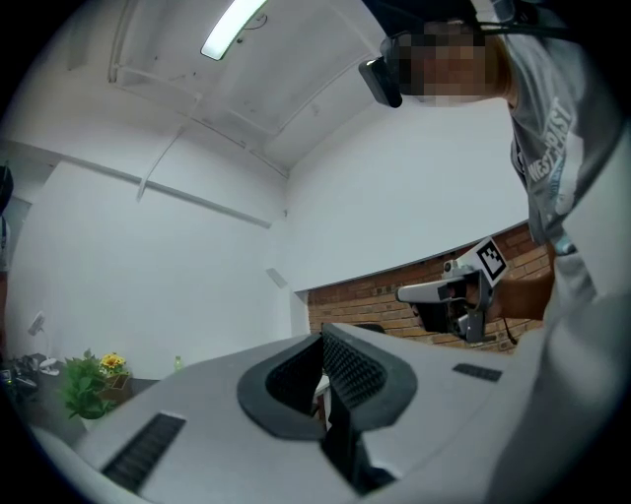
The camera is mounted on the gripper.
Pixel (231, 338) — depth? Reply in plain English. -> Approximately 37.0 inches.
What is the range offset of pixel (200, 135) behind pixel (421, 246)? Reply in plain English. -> Estimated 15.9 inches.
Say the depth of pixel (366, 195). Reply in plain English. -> Looks like 39.9 inches.
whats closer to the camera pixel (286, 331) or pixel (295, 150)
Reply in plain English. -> The nearer one is pixel (286, 331).
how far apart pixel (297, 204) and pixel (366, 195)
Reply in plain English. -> My estimate is 33.1 inches.
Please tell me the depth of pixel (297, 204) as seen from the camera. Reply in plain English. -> 63.3 inches from the camera.
